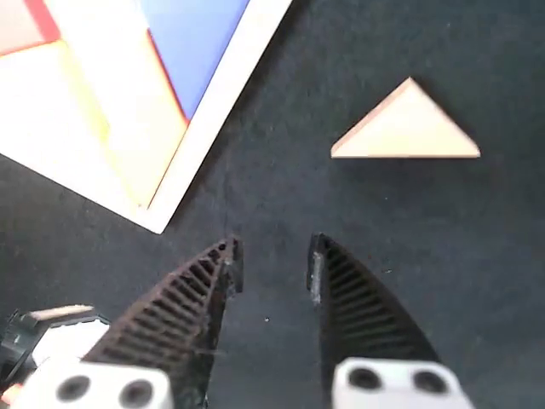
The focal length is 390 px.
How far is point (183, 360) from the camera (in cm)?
8.3
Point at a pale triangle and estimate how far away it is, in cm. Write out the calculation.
Position in the image: (407, 128)
Endpoints: (405, 79), (405, 158)
Size in the image = 158 - 79 = 79 px
Real size ~ 2.8 cm
Depth = focal length * real size / size in the image = 390 * 2.8 / 79 = 13.8 cm
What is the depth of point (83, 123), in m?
0.152
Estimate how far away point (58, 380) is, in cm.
7.5
